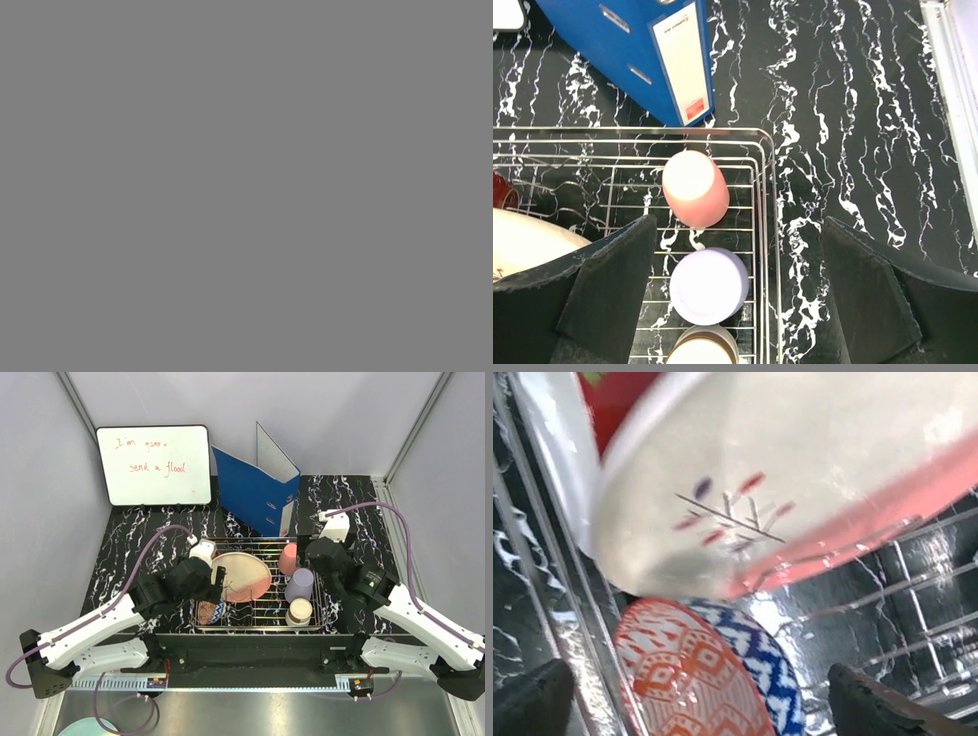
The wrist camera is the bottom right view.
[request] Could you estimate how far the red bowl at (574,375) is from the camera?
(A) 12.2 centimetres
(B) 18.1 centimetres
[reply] B
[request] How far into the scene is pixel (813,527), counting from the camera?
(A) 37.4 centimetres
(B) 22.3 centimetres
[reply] B
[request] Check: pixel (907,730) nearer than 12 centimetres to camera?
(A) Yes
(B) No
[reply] A
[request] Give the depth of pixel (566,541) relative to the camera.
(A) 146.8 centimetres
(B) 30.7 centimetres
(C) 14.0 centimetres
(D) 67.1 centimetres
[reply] B
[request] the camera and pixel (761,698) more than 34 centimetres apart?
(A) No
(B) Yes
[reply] A
